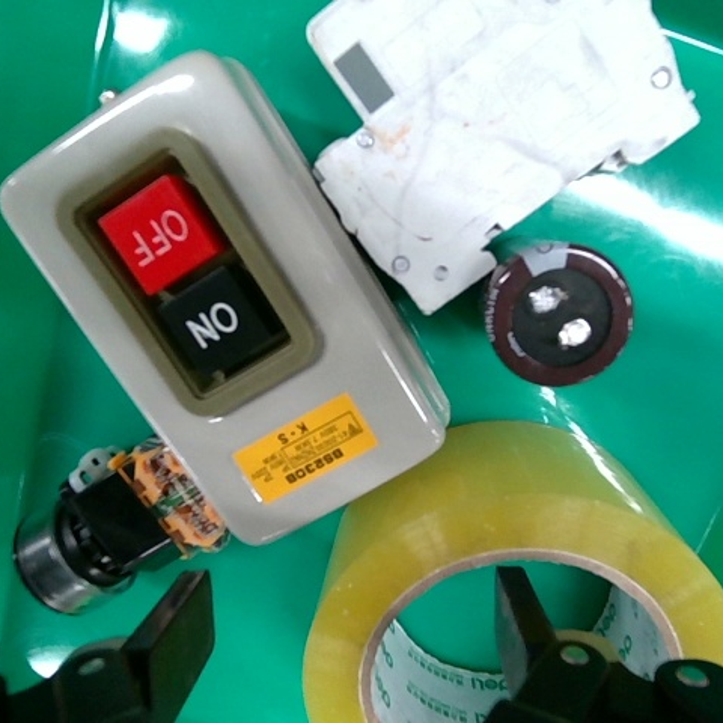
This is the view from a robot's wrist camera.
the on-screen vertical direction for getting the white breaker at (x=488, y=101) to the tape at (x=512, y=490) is down
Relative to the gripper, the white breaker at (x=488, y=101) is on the right.
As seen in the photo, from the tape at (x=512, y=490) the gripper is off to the left.
